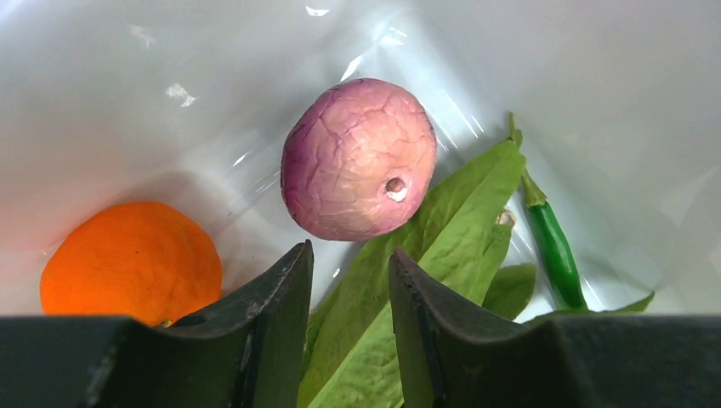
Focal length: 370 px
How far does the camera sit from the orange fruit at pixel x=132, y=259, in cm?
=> Around 14.4 cm.
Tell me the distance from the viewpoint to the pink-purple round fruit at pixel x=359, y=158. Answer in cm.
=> Around 13.8 cm.
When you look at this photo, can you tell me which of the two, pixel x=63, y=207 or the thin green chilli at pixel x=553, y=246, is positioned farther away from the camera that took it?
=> The thin green chilli at pixel x=553, y=246.
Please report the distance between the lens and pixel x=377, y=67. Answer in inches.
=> Around 7.5 in.
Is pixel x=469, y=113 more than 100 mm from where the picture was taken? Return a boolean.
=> True
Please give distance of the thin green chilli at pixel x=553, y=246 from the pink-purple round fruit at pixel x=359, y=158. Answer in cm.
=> Around 13.4 cm.
